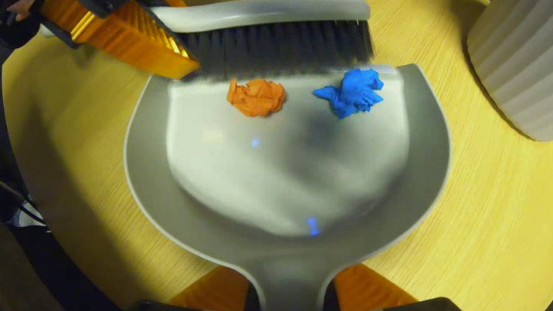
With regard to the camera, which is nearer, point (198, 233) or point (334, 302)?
point (334, 302)

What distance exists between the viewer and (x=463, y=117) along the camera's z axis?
7.17 inches

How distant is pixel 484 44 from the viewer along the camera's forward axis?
15.7 cm

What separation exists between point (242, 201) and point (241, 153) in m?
0.038

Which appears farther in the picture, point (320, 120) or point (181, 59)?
point (320, 120)

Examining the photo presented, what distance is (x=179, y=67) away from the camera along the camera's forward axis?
0.496 feet

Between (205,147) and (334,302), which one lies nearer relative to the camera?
(334,302)

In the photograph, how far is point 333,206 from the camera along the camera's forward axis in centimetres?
15.8

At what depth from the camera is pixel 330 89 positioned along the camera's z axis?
0.565ft

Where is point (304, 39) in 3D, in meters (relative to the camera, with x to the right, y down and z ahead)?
(0.019, -0.091, 0.153)

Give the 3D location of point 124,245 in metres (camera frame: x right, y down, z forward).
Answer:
(-0.128, 0.087, 0.165)

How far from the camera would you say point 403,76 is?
0.166 m

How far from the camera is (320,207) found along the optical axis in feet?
0.521

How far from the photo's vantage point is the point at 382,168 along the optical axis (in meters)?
0.160

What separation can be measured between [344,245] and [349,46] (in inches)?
5.88

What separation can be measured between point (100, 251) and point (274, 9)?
0.257 meters

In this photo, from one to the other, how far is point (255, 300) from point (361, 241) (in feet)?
0.224

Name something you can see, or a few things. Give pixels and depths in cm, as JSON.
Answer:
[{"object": "dustpan", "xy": [289, 184], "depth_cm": 16.5}, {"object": "counter", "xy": [490, 223], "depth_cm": 15.1}]
